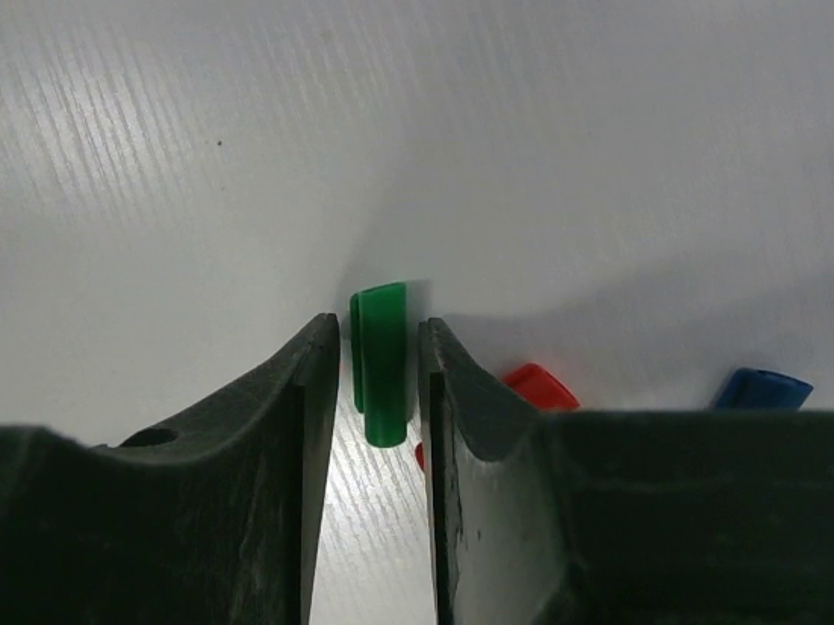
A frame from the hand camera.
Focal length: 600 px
Q1. How wide should I open the fingers to get around the green cap at (380, 351), in mm? No need to be exact. Spell it out.
A1. Fourteen millimetres.

Q2. The length of the green cap at (380, 351) is what, in mm? No need to be exact. Spell it out.
A2. Forty-two millimetres.

Q3. Now find how far the blue cap at (762, 389) is from the red cap at (539, 386). (Unit: mm) No need to be exact. Spell it out.
A3. Fifty-one millimetres.

